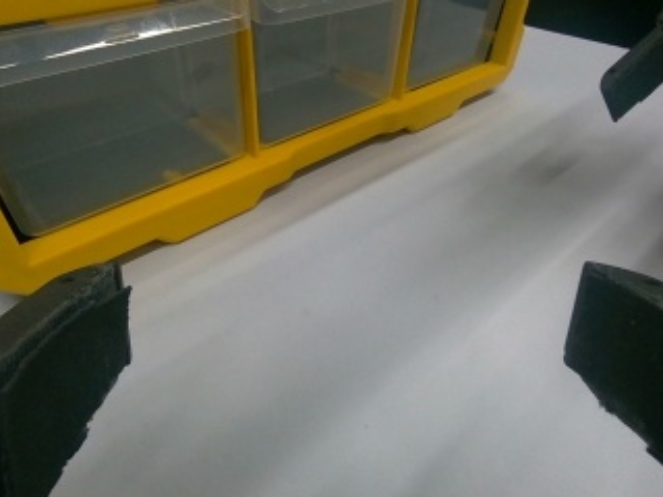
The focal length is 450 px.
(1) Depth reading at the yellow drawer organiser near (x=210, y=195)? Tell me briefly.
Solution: That's 22.3 cm.
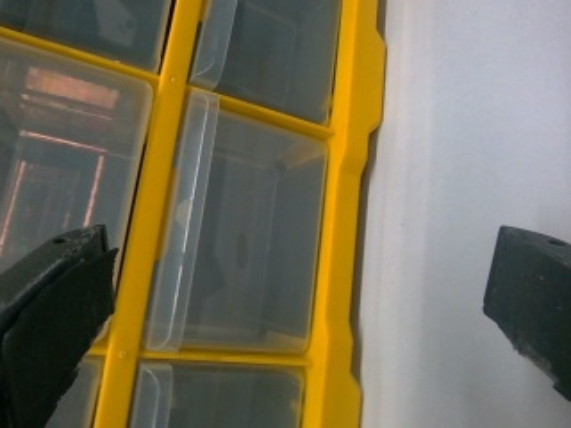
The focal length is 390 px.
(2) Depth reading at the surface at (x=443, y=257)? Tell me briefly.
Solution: That's 17.1 cm.
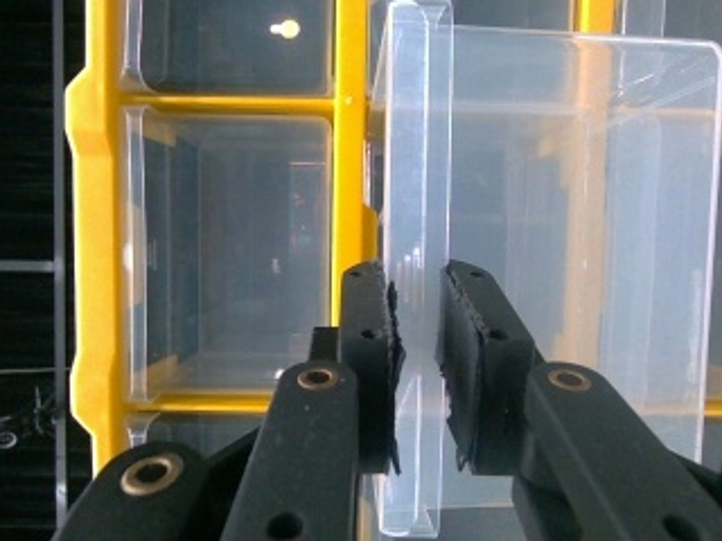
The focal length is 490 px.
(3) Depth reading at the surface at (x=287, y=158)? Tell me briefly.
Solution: That's 20.2 cm.
